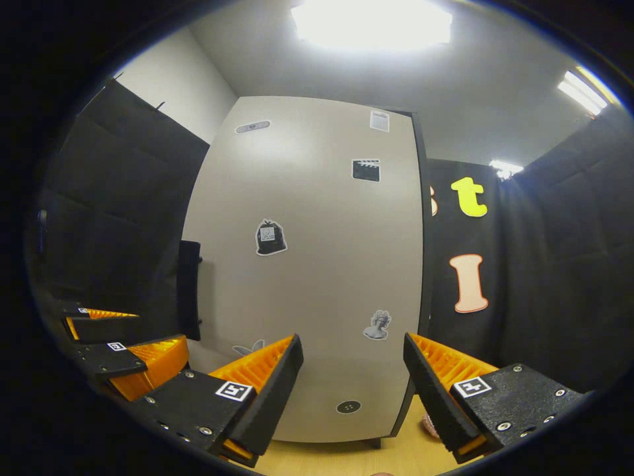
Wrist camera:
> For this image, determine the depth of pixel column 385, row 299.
Roughly 10.3 inches from the viewpoint.
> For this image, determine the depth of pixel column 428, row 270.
Roughly 10.6 inches from the viewpoint.
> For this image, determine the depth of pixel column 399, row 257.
Roughly 10.8 inches from the viewpoint.
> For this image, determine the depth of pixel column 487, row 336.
Roughly 23.2 inches from the viewpoint.
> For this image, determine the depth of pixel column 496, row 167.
Roughly 35.7 inches from the viewpoint.
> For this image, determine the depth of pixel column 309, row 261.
Roughly 10.5 inches from the viewpoint.
